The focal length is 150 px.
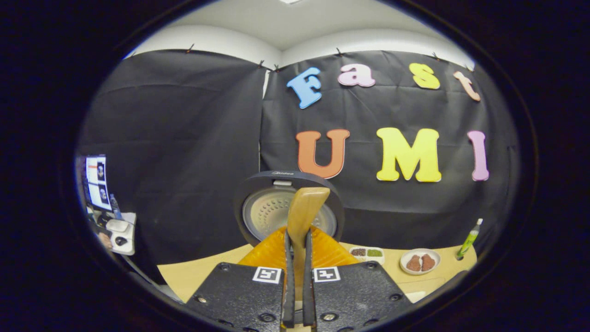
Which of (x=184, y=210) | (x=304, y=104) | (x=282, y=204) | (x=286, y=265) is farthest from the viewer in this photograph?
(x=304, y=104)

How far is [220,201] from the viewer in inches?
34.48

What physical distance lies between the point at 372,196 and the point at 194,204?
1030mm

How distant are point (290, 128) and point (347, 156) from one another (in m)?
0.426

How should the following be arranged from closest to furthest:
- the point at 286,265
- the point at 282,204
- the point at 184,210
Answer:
1. the point at 286,265
2. the point at 282,204
3. the point at 184,210

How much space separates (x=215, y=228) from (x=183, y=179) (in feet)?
1.457

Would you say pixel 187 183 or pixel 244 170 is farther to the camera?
pixel 244 170

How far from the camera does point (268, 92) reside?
3.419 ft

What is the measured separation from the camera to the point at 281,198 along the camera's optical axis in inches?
9.77

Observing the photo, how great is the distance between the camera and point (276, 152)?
37.59 inches

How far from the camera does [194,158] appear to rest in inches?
29.21

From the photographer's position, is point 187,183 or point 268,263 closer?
point 268,263

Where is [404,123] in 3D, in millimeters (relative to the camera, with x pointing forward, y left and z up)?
(605, -587, 278)

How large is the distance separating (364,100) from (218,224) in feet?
4.301

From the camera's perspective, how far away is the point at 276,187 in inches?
9.18

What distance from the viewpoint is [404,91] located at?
0.583m

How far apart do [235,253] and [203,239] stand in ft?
1.574

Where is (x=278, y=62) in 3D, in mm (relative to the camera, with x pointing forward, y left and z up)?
(1188, 192, 1294)

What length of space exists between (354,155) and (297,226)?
0.705 m

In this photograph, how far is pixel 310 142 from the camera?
0.856m

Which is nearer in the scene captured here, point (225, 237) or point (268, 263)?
point (268, 263)

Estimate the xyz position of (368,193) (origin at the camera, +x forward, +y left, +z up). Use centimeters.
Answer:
(68.1, -36.8, -14.1)

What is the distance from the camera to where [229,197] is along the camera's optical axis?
90.2 cm
